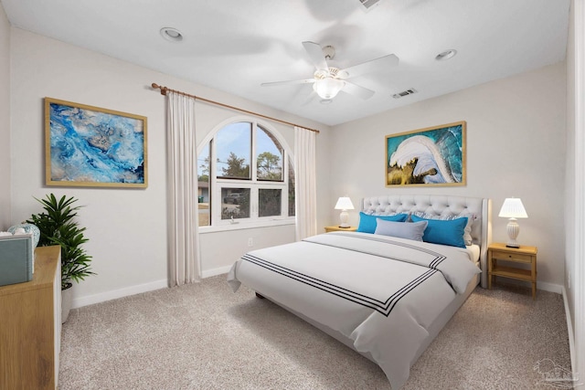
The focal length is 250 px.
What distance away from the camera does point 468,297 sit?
272 cm

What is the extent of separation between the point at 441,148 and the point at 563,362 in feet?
8.77

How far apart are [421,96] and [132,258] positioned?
14.4ft

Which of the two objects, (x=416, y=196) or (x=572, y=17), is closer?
(x=572, y=17)

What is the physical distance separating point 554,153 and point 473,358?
2537 millimetres

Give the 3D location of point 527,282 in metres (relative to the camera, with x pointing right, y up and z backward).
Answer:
(2.85, -1.06, -3.00)

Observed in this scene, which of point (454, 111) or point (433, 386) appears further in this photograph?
point (454, 111)

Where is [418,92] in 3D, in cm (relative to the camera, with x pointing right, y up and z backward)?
(177, 144, -349)

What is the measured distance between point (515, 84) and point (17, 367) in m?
4.84

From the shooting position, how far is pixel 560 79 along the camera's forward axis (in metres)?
2.71

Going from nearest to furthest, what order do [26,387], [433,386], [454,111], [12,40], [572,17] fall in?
[26,387] → [433,386] → [572,17] → [12,40] → [454,111]

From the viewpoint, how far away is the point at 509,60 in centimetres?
266

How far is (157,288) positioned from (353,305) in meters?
2.48

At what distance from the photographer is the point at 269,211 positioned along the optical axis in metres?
4.32

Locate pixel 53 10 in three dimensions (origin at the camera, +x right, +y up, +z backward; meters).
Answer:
(-1.93, 1.49, -2.00)

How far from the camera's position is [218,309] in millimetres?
2473

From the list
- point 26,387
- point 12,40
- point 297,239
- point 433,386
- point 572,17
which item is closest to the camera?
point 26,387

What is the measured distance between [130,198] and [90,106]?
1.01 meters

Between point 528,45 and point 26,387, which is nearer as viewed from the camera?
point 26,387

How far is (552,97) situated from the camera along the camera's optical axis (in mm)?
2770

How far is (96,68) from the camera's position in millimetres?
2580

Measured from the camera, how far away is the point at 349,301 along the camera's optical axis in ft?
5.27

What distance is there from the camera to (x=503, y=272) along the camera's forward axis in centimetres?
281
